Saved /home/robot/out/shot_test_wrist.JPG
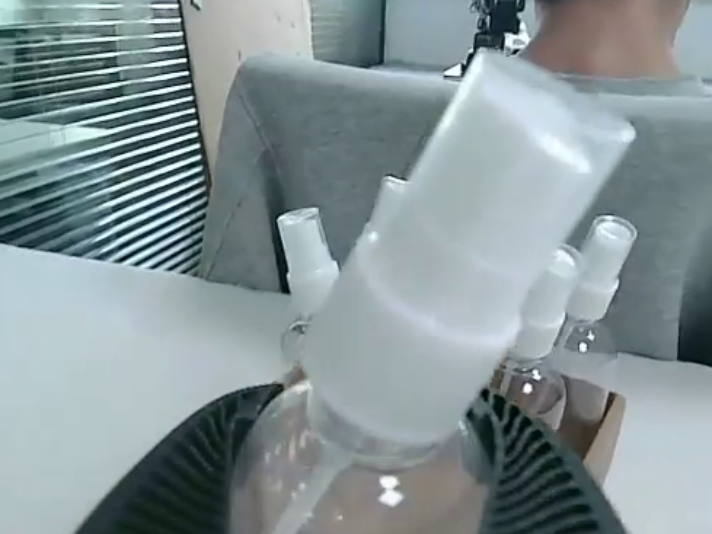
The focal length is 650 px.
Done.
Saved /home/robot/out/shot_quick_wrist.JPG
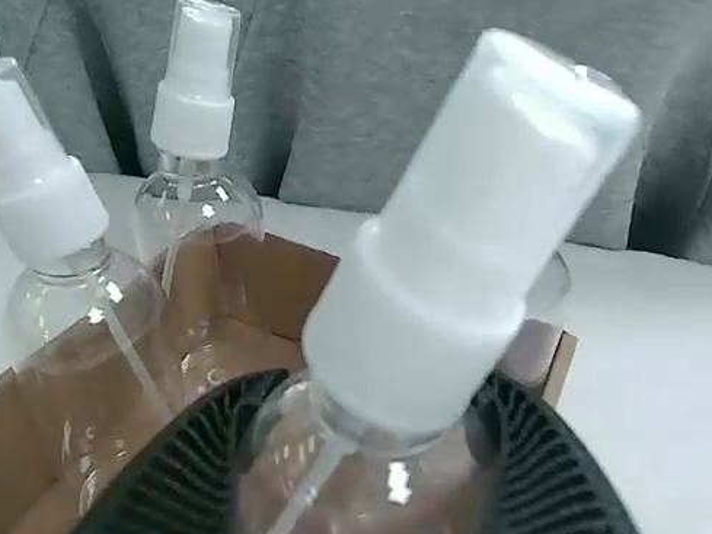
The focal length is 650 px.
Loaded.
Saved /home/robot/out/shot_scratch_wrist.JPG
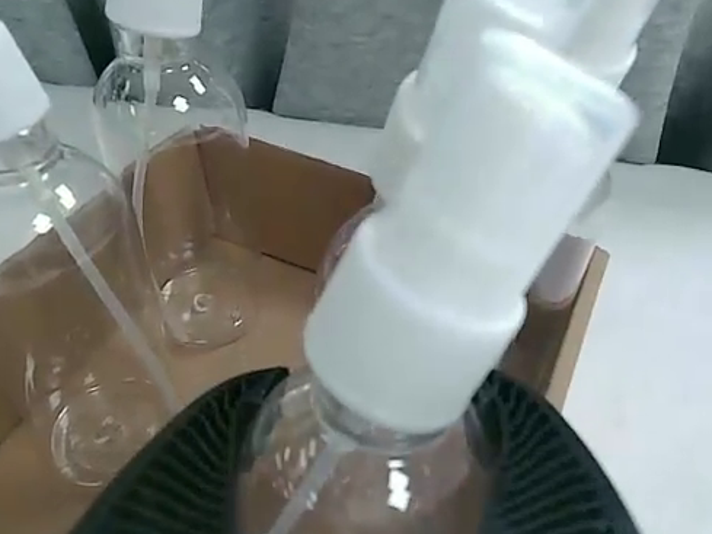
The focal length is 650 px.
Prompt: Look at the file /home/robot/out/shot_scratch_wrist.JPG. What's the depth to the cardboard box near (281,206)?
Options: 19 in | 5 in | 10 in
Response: 10 in

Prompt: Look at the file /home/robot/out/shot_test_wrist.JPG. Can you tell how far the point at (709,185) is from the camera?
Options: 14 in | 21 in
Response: 14 in

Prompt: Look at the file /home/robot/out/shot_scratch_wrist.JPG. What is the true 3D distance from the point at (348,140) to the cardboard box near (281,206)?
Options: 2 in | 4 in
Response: 4 in

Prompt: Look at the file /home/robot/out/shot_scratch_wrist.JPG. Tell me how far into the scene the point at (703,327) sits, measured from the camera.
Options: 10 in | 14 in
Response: 10 in

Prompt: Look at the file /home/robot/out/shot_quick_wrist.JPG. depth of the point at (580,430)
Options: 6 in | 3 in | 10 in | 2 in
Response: 10 in

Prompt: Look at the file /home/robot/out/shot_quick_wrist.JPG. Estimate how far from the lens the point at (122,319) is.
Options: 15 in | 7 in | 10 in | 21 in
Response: 7 in

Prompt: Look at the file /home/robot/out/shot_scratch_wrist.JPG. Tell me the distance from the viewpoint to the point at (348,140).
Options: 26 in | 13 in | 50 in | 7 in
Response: 13 in

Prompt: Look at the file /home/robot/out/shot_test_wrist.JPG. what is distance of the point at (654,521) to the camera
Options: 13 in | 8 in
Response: 13 in

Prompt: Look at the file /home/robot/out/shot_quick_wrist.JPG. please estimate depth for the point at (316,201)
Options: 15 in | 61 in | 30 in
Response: 15 in

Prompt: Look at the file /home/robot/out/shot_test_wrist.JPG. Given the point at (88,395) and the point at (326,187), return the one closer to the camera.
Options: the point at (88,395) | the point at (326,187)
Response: the point at (88,395)

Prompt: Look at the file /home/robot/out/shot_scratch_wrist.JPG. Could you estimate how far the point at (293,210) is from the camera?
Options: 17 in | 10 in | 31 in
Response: 10 in

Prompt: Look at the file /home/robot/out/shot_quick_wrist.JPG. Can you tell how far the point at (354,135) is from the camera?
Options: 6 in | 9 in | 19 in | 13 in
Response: 13 in

